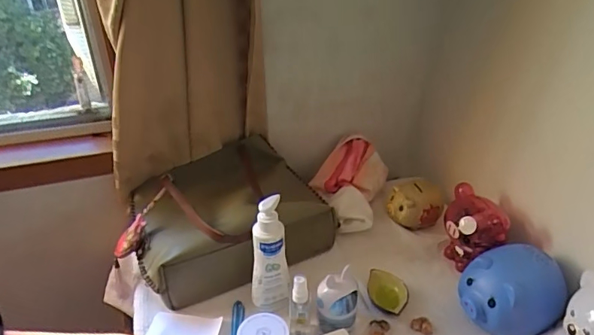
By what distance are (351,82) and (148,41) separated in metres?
0.442

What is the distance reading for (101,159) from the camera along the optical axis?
0.960m

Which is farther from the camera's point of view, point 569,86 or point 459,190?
point 569,86

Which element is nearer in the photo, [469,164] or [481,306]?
[481,306]

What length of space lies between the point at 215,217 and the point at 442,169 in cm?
70.7

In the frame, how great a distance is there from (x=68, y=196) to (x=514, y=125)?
0.975 meters

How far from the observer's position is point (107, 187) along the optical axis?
3.121ft

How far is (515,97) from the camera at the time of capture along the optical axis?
3.405 ft

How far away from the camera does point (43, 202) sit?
0.960 m

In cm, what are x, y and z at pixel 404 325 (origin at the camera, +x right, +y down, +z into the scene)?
(17.3, 25.4, 76.8)

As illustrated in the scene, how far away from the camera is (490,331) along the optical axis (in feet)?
2.396

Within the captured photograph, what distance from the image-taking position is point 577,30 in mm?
879

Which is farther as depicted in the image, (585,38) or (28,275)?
(28,275)

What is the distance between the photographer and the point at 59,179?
37.45 inches

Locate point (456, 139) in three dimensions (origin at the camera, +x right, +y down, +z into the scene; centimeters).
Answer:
(40.1, -7.0, 120.2)

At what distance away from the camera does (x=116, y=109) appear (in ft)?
2.829

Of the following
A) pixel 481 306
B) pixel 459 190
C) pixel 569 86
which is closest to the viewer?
pixel 481 306

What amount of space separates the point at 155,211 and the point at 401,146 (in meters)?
0.672

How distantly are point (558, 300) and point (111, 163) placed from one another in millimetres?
808

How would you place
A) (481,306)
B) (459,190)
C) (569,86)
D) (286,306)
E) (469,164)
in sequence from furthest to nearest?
1. (469,164)
2. (569,86)
3. (459,190)
4. (286,306)
5. (481,306)

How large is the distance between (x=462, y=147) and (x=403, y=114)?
0.189 meters

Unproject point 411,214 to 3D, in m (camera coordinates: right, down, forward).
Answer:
(0.224, 0.091, 0.934)

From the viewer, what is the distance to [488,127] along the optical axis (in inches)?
44.70
